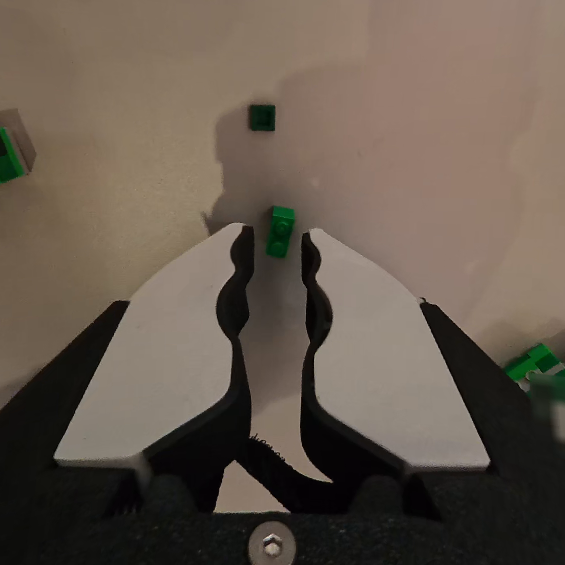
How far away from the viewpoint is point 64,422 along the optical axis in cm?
6.8

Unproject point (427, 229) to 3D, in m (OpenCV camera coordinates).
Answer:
(0.055, -0.021, 0.157)

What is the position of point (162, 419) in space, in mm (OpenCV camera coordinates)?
(-20, 22, 69)

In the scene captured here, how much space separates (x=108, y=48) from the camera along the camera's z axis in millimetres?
125

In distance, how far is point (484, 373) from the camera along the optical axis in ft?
0.260

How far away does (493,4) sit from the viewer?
0.121m

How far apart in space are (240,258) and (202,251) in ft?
0.034

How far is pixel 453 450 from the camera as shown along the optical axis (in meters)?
0.066

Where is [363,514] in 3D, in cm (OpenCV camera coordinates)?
(1.1, 3.1, 5.8)

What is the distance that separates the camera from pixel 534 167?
5.74 inches

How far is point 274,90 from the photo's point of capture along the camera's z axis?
0.132 metres

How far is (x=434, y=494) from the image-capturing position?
61mm

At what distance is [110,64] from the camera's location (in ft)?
0.417
